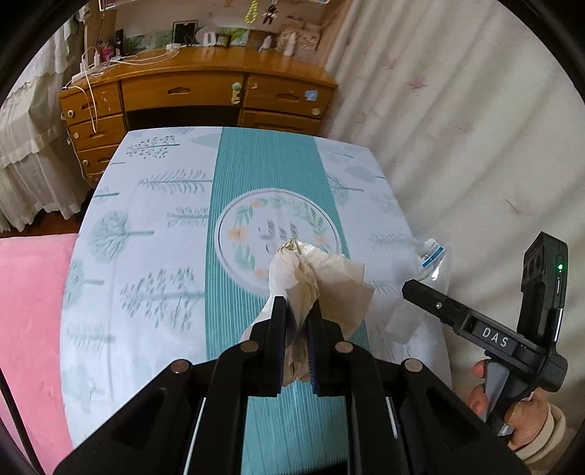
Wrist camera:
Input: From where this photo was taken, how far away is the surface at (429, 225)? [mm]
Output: Somewhere near 426 mm.
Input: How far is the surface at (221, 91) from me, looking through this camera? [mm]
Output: About 652 mm.
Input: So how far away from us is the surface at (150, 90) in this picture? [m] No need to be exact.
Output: It's 0.56 m away.
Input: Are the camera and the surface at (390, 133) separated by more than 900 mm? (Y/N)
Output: N
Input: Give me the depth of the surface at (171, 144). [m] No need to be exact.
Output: Depth: 0.40 m.
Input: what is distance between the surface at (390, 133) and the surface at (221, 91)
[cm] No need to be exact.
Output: Approximately 60 cm.
